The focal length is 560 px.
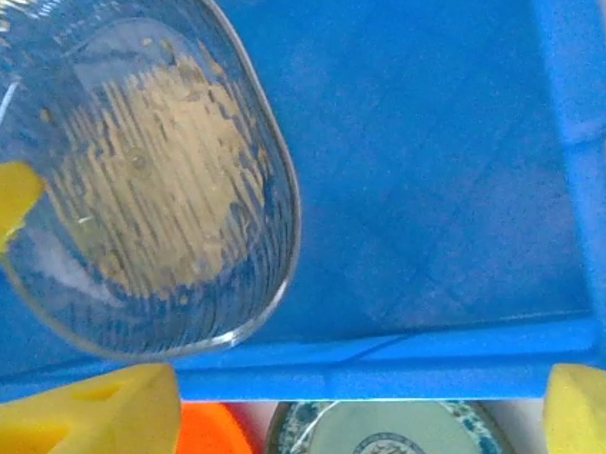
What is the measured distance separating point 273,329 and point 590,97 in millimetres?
231

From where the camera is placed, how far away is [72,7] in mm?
205

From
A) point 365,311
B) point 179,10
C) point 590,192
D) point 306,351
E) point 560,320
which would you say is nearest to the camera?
point 590,192

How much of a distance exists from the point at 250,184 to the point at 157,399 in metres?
0.112

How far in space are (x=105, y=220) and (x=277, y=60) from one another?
0.167 meters

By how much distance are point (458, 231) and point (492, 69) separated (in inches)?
3.25

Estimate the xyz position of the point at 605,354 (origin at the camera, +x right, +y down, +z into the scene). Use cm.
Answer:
(8.6, 3.7, 15.5)

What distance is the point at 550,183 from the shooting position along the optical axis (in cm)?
24.9

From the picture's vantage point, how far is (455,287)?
276mm

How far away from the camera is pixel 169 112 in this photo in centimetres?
20.5

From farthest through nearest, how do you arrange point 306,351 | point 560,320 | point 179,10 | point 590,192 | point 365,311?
point 365,311 → point 306,351 → point 560,320 → point 179,10 → point 590,192

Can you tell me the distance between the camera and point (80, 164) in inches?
8.89

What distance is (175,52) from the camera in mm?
197

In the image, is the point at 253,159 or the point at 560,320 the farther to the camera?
the point at 560,320

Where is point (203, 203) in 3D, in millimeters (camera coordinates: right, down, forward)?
(-35, -9, 204)

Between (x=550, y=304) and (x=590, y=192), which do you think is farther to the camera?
(x=550, y=304)

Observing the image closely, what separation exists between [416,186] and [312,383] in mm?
123

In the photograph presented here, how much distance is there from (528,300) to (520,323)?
0.011m

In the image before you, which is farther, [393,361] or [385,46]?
[385,46]

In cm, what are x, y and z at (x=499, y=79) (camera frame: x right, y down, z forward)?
(9.6, -7.2, 26.4)

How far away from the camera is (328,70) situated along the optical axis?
32.2 cm

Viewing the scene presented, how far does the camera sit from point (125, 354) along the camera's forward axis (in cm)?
21.7

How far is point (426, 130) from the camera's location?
28.6 centimetres
